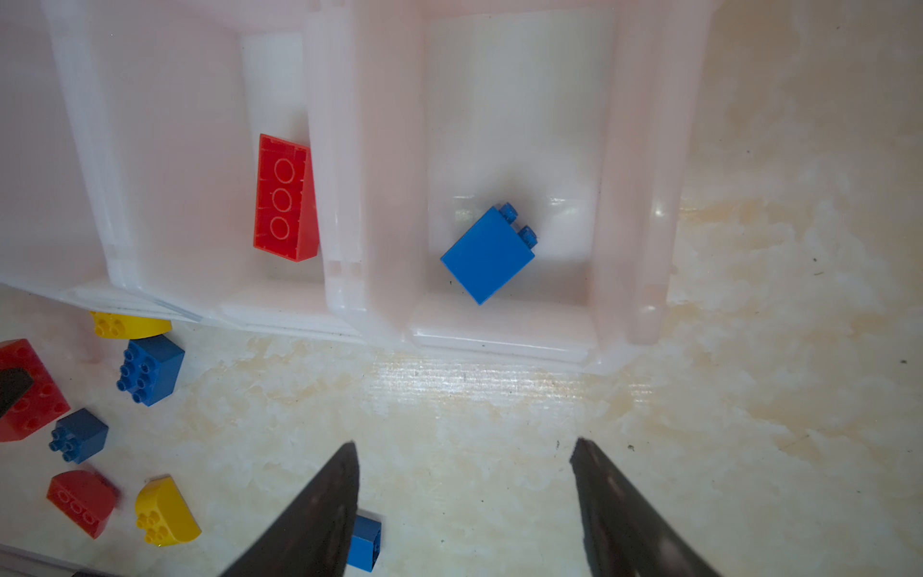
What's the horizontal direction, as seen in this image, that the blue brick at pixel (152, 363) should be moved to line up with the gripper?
right
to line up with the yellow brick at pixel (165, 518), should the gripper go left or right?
left
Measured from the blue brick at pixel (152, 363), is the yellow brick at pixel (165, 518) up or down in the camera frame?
down
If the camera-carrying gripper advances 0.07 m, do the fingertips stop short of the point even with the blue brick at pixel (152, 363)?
yes
